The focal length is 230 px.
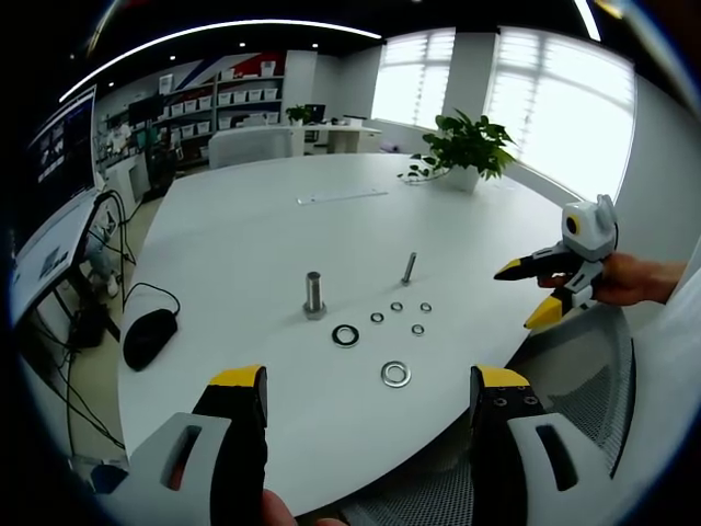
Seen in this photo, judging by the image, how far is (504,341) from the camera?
0.310 metres

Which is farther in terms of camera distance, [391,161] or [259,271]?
[391,161]

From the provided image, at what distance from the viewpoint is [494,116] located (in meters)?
2.053

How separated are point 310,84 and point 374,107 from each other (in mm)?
1619

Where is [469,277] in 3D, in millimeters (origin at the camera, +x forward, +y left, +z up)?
(428, -209, -20)

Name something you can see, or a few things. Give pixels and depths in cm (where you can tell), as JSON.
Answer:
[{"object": "computer mouse", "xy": [151, 336]}, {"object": "large upright bolt", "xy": [313, 297], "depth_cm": 29.3}, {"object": "small upright bolt", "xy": [410, 267], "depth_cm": 36.9}, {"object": "white table", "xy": [253, 226], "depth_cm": 48.3}]

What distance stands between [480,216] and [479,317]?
491 mm

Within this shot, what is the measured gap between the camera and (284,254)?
1.363ft

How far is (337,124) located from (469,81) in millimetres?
2054

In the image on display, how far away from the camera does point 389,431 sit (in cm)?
20.2

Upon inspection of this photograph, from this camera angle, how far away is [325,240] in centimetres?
46.7

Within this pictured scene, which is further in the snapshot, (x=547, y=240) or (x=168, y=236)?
(x=547, y=240)

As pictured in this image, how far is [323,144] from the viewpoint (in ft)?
11.777

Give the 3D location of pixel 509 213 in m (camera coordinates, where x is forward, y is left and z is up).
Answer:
(0.821, -0.613, 0.229)

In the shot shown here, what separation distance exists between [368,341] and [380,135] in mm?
3367

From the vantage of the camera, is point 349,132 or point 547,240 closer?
point 547,240

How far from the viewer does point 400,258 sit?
1.476ft

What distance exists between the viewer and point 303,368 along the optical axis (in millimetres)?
251
